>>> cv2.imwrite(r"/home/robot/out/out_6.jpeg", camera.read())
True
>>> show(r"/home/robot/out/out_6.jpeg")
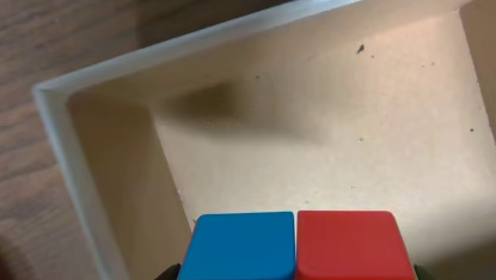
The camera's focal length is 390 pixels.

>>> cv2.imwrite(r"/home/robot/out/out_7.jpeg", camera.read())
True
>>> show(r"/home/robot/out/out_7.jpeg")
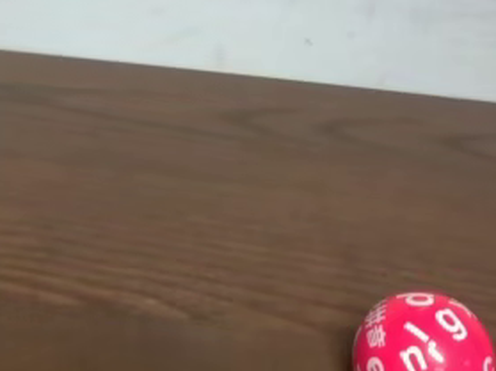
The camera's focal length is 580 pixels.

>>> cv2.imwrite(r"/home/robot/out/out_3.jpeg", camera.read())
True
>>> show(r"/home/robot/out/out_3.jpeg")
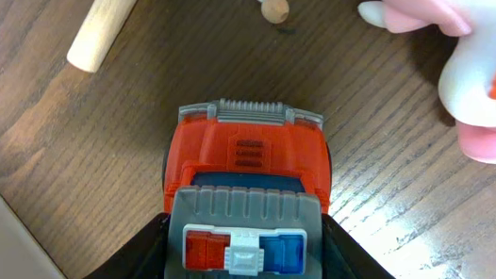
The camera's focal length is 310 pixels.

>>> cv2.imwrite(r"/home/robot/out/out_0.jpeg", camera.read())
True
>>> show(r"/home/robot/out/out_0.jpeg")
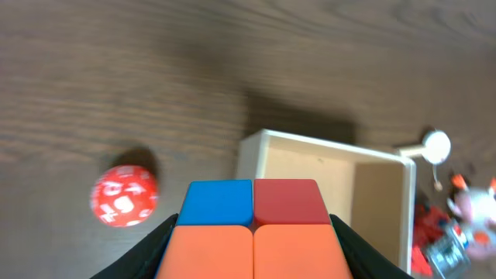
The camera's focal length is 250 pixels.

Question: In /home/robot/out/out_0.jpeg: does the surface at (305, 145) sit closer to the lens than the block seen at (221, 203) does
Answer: no

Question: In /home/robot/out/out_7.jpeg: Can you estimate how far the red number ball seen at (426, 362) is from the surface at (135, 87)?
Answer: It comes to 41.6 centimetres.

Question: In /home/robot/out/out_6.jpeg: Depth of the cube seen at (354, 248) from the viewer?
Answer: Roughly 8.0 centimetres.

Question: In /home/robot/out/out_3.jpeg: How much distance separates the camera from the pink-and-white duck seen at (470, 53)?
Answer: Its depth is about 9.5 centimetres.

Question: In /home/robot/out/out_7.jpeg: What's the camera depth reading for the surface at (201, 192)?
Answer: I'd estimate 43.2 centimetres.

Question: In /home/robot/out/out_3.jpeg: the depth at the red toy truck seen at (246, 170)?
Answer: That's 9.1 centimetres.

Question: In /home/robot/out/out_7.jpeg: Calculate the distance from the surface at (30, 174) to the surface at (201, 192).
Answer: My estimate is 12.9 centimetres.

